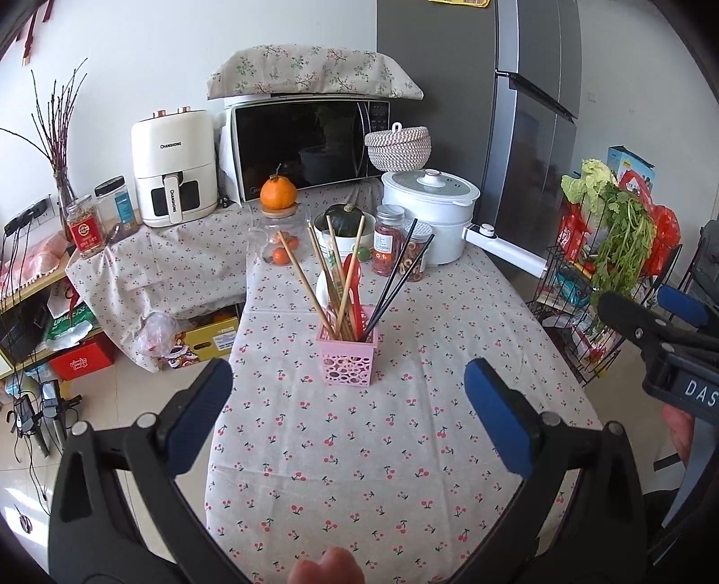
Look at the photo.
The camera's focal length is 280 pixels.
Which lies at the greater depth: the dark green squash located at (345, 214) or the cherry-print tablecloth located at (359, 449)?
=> The dark green squash
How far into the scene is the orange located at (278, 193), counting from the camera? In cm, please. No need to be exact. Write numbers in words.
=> Fifty-four centimetres
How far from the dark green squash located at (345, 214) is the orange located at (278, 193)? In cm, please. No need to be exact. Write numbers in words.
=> Sixteen centimetres
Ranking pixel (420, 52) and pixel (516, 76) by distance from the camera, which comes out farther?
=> Pixel (420, 52)
